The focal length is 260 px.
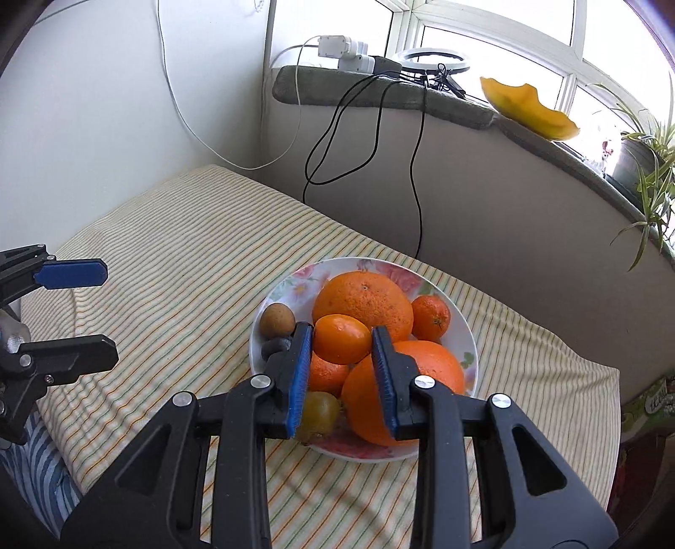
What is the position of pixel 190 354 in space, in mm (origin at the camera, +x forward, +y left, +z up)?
(184, 126, -73)

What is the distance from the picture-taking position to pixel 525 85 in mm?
211

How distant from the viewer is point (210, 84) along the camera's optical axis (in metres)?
0.36

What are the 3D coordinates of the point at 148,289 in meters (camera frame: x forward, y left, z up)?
(0.223, 0.205, -0.024)

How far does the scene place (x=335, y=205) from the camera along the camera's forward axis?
19.90 inches

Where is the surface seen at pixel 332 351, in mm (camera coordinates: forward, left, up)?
(110, 3, -37)

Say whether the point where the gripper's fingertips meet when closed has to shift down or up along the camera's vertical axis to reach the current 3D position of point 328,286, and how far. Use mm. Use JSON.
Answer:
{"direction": "up", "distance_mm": 23}

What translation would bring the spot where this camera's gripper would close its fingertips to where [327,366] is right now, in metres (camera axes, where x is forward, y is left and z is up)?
(0.024, 0.009, -0.024)

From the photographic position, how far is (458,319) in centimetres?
21.2

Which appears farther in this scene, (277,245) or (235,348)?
(277,245)

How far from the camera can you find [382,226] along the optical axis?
47.9 cm

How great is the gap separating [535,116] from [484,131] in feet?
0.29

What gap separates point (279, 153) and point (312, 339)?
51.2 centimetres

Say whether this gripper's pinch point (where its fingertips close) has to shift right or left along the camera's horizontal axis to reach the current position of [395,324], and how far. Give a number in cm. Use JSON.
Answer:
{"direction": "right", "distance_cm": 3.6}

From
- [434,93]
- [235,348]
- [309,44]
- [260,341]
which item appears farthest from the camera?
[309,44]

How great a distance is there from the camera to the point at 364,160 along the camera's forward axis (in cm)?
42.0

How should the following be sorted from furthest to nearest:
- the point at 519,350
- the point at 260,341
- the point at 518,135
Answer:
the point at 518,135
the point at 519,350
the point at 260,341

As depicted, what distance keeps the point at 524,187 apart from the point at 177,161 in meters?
0.60

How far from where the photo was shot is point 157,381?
15.8cm

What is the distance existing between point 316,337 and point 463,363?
0.14m

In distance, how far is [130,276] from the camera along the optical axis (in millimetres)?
228

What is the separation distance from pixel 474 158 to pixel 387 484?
40.1 cm

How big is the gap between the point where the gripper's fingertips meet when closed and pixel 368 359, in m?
0.03

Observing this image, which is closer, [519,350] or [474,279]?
[519,350]

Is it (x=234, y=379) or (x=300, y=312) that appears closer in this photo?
(x=234, y=379)

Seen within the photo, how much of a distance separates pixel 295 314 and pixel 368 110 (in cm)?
34.5

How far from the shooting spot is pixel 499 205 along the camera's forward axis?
13.23 inches
